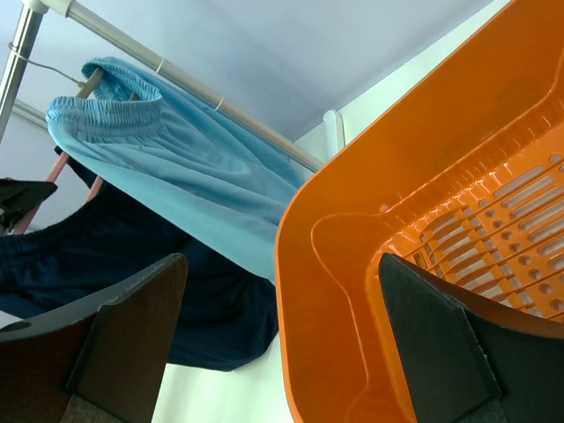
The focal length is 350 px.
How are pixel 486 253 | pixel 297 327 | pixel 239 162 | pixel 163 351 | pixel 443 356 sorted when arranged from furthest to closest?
1. pixel 239 162
2. pixel 486 253
3. pixel 297 327
4. pixel 163 351
5. pixel 443 356

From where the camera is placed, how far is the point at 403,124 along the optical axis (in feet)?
1.129

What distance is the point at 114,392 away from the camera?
8.7 cm

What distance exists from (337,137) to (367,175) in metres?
0.289

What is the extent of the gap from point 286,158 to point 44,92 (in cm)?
61.4

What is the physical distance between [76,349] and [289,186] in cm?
58.1

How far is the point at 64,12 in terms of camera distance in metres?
0.390

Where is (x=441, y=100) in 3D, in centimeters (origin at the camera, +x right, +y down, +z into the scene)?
(15.0, -11.0, 32.9)

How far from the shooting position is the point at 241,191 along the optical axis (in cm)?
46.1

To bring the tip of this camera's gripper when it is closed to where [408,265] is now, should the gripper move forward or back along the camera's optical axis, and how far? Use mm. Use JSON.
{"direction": "back", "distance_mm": 27}

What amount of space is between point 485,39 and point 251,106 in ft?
1.873

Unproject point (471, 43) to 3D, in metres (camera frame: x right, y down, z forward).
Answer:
(0.160, -0.148, 0.294)

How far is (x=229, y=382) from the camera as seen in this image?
61.1cm

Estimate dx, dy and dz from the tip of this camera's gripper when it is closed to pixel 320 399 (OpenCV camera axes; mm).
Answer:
(30, 132, 132)

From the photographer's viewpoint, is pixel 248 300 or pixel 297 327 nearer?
pixel 297 327

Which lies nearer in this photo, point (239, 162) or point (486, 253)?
point (486, 253)

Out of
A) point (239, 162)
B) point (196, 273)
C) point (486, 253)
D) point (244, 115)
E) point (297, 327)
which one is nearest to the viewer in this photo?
point (297, 327)

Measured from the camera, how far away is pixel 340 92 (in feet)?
2.419

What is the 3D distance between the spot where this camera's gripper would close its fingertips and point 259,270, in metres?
0.356

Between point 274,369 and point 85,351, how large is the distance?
51.1 cm

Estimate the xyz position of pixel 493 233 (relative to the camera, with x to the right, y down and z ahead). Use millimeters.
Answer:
(216, 19, 355)

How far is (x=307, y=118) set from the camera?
808 mm

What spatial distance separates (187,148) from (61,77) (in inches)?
18.96

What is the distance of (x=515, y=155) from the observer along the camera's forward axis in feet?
1.205

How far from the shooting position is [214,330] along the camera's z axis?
536 millimetres

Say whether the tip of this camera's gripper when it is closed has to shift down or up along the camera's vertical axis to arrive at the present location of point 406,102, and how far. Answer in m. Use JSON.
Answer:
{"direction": "up", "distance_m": 0.127}

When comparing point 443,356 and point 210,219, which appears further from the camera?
point 210,219
